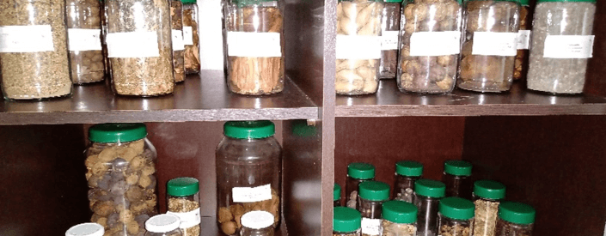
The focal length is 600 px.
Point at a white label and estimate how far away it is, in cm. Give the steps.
Location: (568, 46)
Edges: (545, 47), (592, 45)
Size in pixels = sqrt((592 - 545)^2 + (47 - 45)^2) = 47 px
Actual size ≈ 6.7 cm
Distance from the camera = focal length * actual size / size in pixels = 600 * 6.7 / 47 = 85.5 cm
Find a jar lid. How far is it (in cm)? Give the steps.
Location: (117, 132)
Edges: (88, 134), (146, 130)
Size in pixels = sqrt((146 - 88)^2 + (134 - 130)^2) = 58 px
Actual size ≈ 8.7 cm
Distance from the camera = focal length * actual size / size in pixels = 600 * 8.7 / 58 = 90.0 cm
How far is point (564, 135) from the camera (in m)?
0.918
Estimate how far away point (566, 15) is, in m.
0.864
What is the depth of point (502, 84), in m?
0.884
